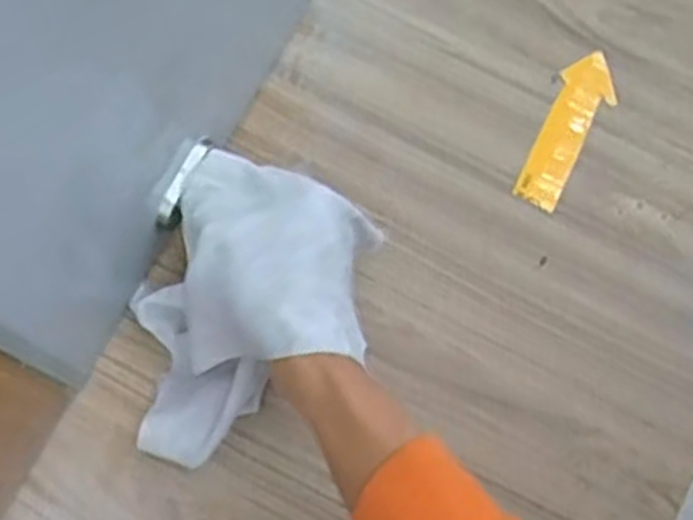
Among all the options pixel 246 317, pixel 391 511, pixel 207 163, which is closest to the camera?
pixel 391 511

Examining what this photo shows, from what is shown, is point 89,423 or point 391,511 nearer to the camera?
point 391,511

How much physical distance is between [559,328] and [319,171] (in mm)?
185

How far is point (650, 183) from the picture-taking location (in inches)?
24.22

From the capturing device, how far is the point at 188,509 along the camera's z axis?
55.4cm

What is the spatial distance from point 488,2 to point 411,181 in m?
0.144

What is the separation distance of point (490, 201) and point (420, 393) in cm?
13.4

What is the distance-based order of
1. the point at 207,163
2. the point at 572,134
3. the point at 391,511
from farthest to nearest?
the point at 572,134 > the point at 207,163 > the point at 391,511

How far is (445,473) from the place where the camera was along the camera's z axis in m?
0.426

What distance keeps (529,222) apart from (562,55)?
122mm

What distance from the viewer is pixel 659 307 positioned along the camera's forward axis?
0.593 meters

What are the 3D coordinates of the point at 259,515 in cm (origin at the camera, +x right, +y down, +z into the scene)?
(-5.2, 15.3, 55.6)

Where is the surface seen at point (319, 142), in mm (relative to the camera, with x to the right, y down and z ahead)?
(-18, -78, 618)

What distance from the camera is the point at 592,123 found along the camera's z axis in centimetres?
62.8

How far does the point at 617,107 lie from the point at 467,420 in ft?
0.777

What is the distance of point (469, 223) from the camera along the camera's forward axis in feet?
1.984

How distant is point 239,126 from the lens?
24.21 inches

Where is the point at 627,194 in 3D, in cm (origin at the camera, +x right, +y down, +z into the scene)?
(18.4, -4.3, 61.3)

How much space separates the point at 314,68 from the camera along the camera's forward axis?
2.067 ft

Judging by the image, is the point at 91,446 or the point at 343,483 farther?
the point at 91,446

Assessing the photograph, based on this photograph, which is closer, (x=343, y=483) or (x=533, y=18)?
(x=343, y=483)

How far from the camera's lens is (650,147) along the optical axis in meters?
0.623

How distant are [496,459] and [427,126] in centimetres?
22.0
